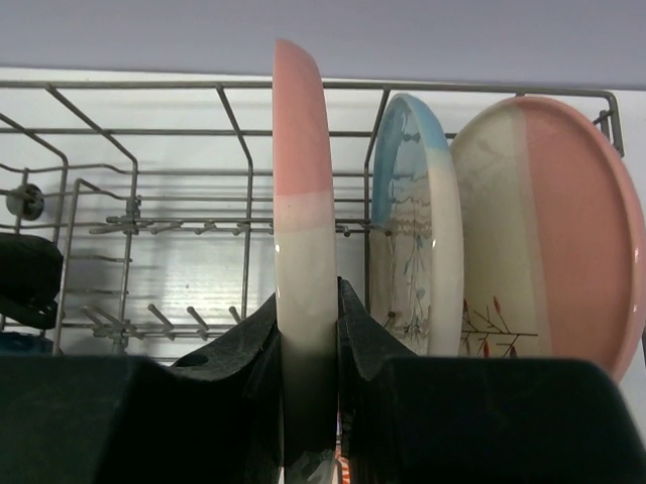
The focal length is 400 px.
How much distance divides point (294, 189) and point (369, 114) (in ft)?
1.132

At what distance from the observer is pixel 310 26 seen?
362 millimetres

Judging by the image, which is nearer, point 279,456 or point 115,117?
point 279,456

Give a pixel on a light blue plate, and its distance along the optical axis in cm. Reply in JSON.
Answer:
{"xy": [420, 222], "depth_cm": 18.9}

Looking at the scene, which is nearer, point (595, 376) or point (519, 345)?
point (595, 376)

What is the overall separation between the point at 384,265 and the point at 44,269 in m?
0.278

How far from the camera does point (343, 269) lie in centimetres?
37.0

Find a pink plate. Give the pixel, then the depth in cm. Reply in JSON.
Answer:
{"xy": [545, 233], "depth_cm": 21.4}

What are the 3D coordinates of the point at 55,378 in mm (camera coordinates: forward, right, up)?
(33, -23, -12)

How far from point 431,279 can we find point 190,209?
0.971 ft

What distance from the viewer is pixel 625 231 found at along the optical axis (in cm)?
16.6

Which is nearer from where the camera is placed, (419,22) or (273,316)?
(273,316)

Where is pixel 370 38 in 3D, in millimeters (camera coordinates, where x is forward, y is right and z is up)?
(376, 38, 192)

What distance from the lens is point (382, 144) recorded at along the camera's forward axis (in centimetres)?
30.3

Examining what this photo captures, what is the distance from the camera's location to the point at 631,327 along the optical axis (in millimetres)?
161

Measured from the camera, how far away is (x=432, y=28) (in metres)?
0.360

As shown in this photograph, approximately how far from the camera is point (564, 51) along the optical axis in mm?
384

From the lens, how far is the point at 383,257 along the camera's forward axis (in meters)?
0.330
